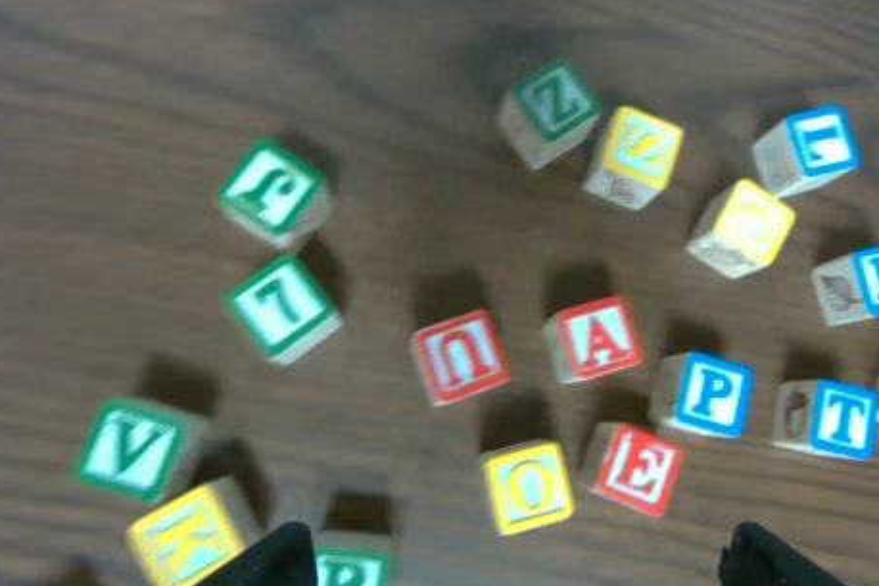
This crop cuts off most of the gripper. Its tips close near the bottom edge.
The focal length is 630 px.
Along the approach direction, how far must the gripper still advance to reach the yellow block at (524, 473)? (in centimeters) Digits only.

12.4

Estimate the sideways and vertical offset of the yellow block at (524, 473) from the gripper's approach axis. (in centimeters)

right by 0.4 and down by 8.1

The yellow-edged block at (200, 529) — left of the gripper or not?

yes

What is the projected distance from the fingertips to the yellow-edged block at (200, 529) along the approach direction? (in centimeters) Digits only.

9.7

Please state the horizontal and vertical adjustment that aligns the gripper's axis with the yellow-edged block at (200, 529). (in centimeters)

left by 11.1 and down by 8.6

